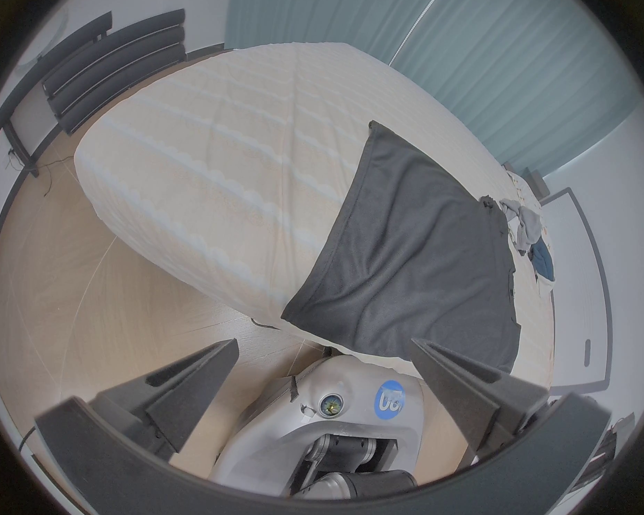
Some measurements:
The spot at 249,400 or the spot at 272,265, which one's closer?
the spot at 272,265

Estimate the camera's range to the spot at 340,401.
~0.294 m

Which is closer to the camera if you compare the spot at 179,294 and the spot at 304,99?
the spot at 304,99

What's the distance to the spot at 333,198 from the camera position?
~0.227 m

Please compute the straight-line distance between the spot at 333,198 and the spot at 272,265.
~0.118 m

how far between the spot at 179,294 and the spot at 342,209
~0.545 m

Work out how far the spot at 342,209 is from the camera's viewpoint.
~0.224 m

